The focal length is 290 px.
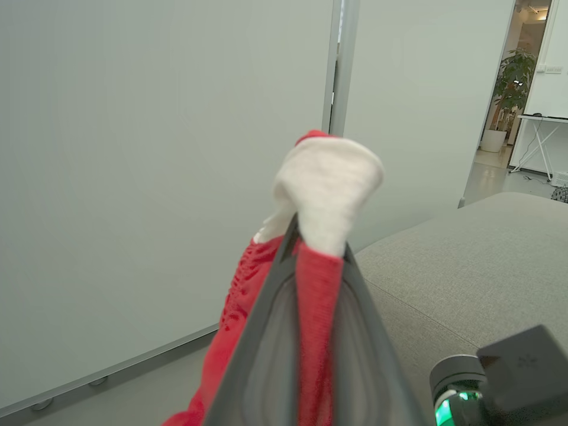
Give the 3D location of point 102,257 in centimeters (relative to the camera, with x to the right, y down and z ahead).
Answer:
(-32.5, 7.9, 53.9)

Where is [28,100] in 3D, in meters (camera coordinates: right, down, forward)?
(-0.354, -0.156, 0.402)

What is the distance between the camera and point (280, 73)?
61.0 centimetres

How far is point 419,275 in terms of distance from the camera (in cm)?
50.2

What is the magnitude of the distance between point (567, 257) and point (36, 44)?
0.996 meters

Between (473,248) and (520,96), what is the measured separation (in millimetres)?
3775

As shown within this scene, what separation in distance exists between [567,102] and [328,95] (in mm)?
3432

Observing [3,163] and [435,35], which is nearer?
[3,163]

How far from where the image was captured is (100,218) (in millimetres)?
515

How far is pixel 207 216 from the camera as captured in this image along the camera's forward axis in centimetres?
63.4

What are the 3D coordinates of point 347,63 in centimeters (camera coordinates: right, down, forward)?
(15.9, -37.7, 69.8)

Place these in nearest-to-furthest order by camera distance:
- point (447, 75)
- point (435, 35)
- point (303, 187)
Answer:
point (303, 187) → point (435, 35) → point (447, 75)

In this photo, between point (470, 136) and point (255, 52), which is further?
point (470, 136)

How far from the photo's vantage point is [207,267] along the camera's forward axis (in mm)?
677

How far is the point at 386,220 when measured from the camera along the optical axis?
41.22 inches

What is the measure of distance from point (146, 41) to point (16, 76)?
0.180 meters

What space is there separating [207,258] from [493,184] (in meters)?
3.003

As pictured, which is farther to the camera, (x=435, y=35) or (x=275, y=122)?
(x=435, y=35)

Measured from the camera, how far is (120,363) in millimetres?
633

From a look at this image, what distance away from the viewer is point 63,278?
0.513 m

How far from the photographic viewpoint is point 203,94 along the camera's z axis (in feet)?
1.761

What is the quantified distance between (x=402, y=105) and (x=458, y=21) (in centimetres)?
37.7

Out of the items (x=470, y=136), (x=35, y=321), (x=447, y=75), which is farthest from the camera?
(x=470, y=136)
